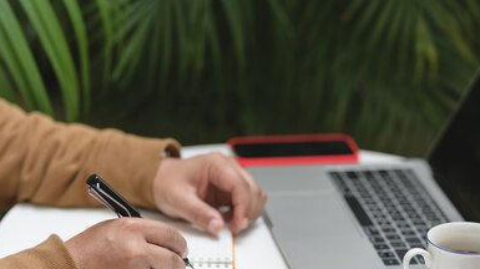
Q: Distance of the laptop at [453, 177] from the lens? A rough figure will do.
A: 162 centimetres
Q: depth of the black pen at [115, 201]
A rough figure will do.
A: 137 centimetres
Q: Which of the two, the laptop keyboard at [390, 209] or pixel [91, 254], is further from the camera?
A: The laptop keyboard at [390, 209]
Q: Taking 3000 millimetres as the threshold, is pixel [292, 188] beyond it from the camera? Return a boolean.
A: False
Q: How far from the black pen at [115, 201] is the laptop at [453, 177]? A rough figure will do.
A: 45 centimetres
